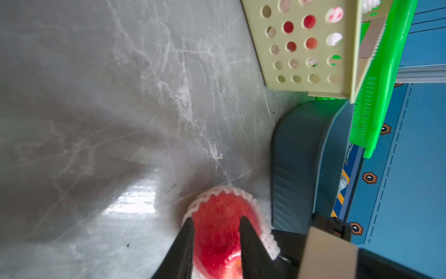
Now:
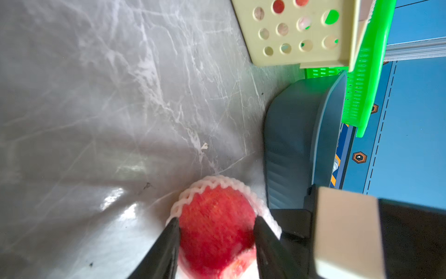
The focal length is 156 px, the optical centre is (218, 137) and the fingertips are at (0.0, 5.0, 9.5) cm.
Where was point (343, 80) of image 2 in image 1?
[347, 108]
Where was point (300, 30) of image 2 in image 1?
[308, 66]
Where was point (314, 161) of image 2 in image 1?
[317, 179]
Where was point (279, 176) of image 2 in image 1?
[283, 189]
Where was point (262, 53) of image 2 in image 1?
[276, 79]
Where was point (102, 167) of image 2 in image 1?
[144, 168]
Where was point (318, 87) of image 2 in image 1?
[325, 111]
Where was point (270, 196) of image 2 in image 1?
[275, 207]
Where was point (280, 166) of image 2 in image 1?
[285, 180]
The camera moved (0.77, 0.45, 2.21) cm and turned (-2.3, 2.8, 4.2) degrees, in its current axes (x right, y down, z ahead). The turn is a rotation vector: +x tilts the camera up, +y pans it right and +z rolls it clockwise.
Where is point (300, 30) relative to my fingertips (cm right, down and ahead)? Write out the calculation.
Same point in image 1: (308, 66)
Lens distortion: small
Corrected for the turn = (308, 66) rotated by (2.3, -2.8, -4.2) degrees = (294, 54)
Parallax in y = 54 - 30 = 24 px
Pixels from centre = 54 - 137 = -83 px
Depth = (focal length * move down - pixels from centre * move ahead) / parallax = (156 * 0.45 - (-83) * 2.21) / 24 = (70.2 - (-183.43)) / 24 = 253.63 / 24 = 10.6 cm
Right of the camera ~ 5.6 cm
Down from the camera ~ -6.9 cm
From the fingertips = (right, down, depth) - fingertips = (5.6, -6.9, 10.6) - (0.0, 5.0, 9.5) = (5.6, -11.9, 1.1) cm
Between the fingers? no
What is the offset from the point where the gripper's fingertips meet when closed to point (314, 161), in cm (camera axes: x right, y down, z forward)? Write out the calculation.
Same point in image 1: (317, 179)
Lens distortion: small
Corrected for the turn = (317, 179) rotated by (2.3, -2.8, -4.2) degrees = (308, 164)
Parallax in x = 308 - 314 = -6 px, too small to triangulate
Estimated depth ~ 17.0 cm
Right of the camera ~ 10.6 cm
Down from the camera ~ 2.5 cm
From the fingertips = (right, down, depth) - fingertips = (10.6, 2.5, 17.0) - (0.0, 5.0, 9.5) = (10.6, -2.5, 7.5) cm
Between the fingers? no
